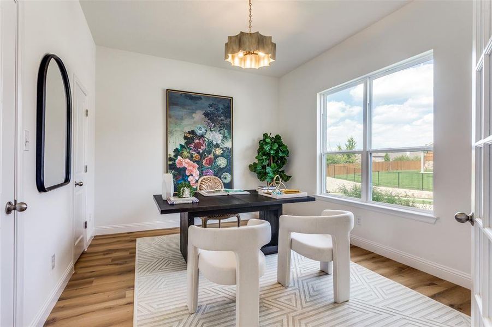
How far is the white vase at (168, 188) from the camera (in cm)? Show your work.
Opposite edges: (166, 173), (166, 200)
Real span ≈ 27.4 cm
Span in pixels = 200 - 173 = 27 px
Focal length ≈ 230 px
Distance = focal length * real span / span in pixels = 230 * 27.4 / 27 = 233.4 cm
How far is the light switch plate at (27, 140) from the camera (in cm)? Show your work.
Opposite edges: (26, 130), (26, 151)
Real span ≈ 12.6 cm
Span in pixels = 151 - 130 = 21 px
Distance = focal length * real span / span in pixels = 230 * 12.6 / 21 = 138.0 cm
